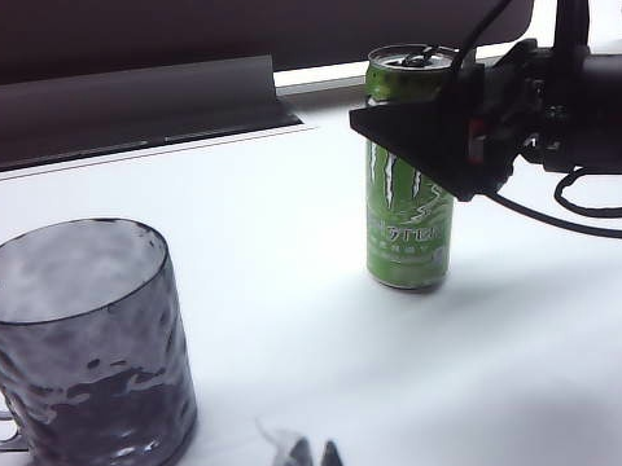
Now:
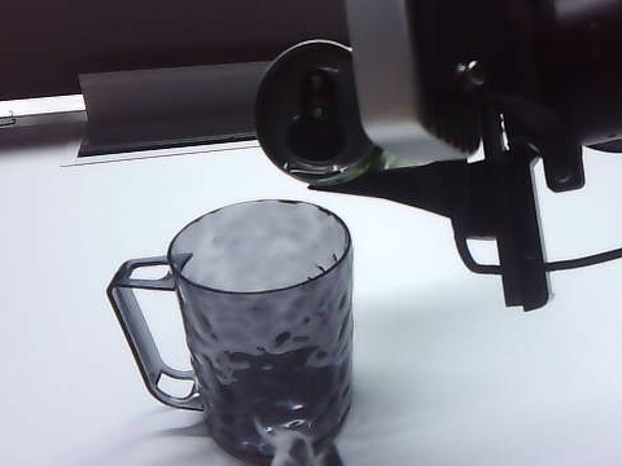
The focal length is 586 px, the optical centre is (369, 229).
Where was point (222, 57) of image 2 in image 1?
[64, 68]
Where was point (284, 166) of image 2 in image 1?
moved
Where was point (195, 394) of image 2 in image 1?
[18, 434]
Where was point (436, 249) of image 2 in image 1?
[293, 252]
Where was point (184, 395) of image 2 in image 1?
[7, 437]
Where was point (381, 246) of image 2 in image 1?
[237, 254]
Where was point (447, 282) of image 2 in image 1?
[303, 285]
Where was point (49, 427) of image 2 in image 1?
out of view
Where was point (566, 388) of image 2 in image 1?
[412, 376]
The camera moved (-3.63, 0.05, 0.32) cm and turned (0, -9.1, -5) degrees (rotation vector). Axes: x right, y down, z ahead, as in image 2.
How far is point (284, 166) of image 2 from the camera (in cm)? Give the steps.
In image 1: it moved, so can't triangulate
Depth: about 23.0 cm
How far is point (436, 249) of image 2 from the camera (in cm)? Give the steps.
In image 1: (293, 252)
Lens distortion: small
With the camera's turn undone = (293, 252) rotated by (0, 9.1, 5) degrees = (385, 249)
Disparity in x = 385 - 436 = -51 px
Pixels from centre = 385 - 369 = 16 px
Depth = (focal length * move right - pixels from centre * move ahead) / disparity = (586 * (-3.63) - 16 * 0.32) / (-51) = (-2127.18 - 5.12) / (-51) = -2132.3 / (-51) = 41.8 cm
